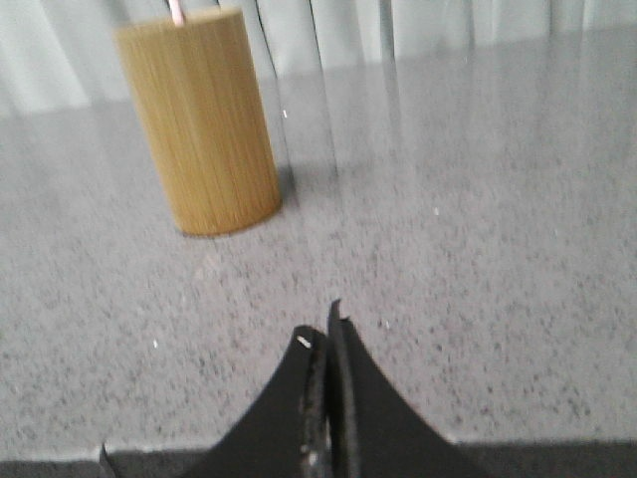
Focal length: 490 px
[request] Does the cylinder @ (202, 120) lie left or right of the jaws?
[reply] Left, judging by the image.
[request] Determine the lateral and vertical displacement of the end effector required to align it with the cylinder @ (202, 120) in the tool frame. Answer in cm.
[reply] It's 7 centimetres to the left and 3 centimetres up in the gripper's frame.
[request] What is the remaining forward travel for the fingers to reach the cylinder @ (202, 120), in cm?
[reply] 20 centimetres.
